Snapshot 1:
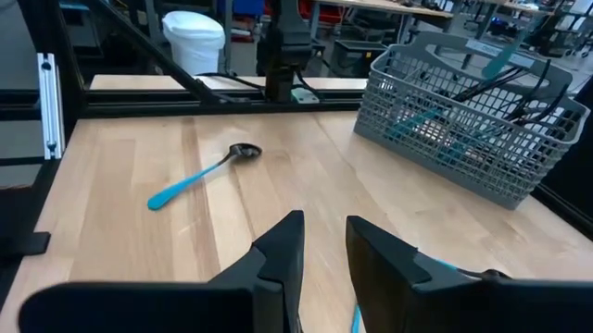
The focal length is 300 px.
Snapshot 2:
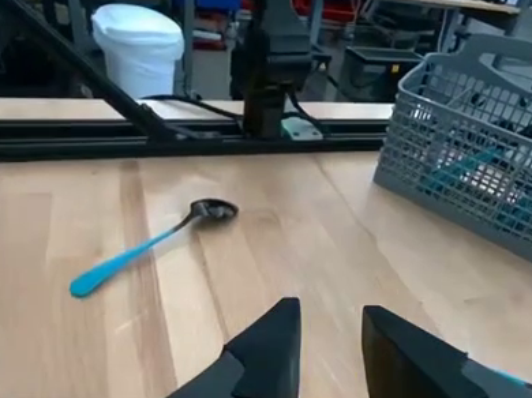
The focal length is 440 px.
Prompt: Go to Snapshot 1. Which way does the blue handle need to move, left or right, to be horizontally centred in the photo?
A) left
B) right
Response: B

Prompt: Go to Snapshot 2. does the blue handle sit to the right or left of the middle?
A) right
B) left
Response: B

